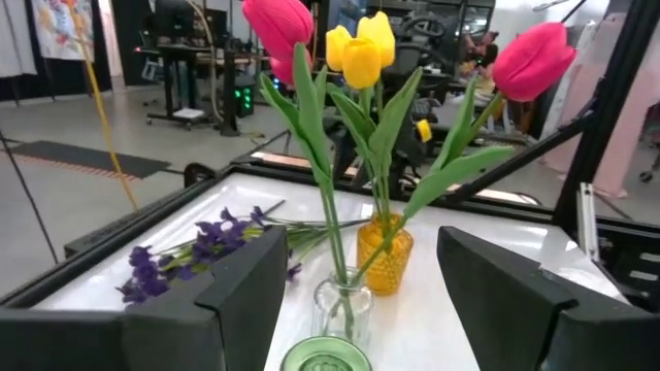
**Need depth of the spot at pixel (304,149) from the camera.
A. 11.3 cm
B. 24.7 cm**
B. 24.7 cm

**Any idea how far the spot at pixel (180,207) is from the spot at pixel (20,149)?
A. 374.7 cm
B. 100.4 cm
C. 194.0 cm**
A. 374.7 cm

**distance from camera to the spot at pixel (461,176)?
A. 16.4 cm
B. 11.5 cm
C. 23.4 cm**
C. 23.4 cm

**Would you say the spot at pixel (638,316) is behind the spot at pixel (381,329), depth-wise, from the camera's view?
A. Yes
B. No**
B. No

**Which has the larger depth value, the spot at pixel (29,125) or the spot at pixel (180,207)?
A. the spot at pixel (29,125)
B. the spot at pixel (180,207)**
A. the spot at pixel (29,125)

